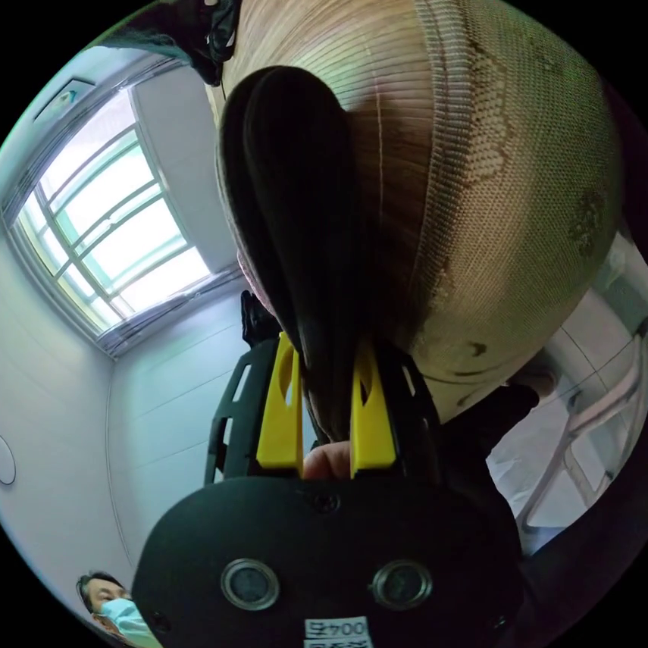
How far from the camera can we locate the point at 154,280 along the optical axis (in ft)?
7.787

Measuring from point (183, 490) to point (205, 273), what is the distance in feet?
8.766

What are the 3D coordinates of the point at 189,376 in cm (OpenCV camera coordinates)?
(-159.2, 58.0, 216.5)

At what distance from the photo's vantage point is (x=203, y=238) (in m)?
2.321

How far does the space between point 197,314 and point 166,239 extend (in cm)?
110.3

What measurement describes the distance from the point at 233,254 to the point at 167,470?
104.95 inches

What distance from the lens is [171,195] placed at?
1.780m

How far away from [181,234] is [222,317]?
119.9 centimetres

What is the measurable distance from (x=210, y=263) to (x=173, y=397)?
1.757 m

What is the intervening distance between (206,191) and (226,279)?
1.181 meters

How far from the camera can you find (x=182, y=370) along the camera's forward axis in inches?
87.29

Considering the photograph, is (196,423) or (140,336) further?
(140,336)

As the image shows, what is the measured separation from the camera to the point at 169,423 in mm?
1840

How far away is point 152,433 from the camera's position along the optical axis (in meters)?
1.766

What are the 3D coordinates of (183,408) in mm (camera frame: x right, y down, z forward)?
(-1557, 894, 1929)

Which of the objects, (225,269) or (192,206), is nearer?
(192,206)

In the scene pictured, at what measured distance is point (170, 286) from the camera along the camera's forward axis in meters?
2.557

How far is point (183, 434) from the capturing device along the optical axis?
5.769 ft

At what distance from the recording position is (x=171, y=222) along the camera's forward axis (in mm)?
2047

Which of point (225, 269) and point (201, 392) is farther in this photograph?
point (225, 269)

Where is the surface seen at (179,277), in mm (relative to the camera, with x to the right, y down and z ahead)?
(-2009, -676, 2553)
